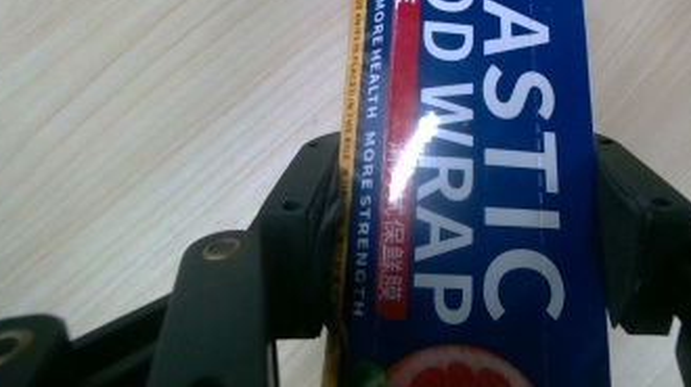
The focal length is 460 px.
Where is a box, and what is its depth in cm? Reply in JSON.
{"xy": [470, 296], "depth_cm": 7.7}
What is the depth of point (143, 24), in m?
0.202
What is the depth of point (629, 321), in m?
0.076
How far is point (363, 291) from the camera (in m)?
0.077
